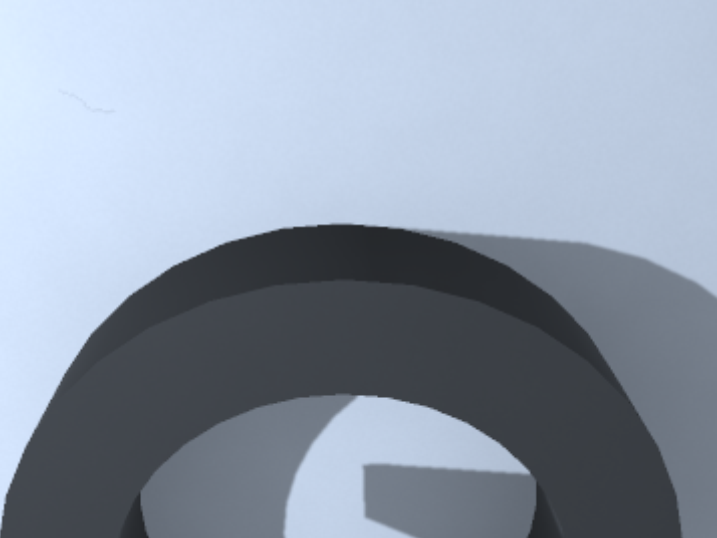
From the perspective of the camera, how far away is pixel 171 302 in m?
0.137

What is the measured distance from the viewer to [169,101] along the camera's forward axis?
0.143 m

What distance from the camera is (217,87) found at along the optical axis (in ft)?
0.467

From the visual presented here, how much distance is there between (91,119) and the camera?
14.4 cm

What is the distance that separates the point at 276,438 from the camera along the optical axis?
6.59 inches

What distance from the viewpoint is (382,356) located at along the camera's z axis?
0.441 feet
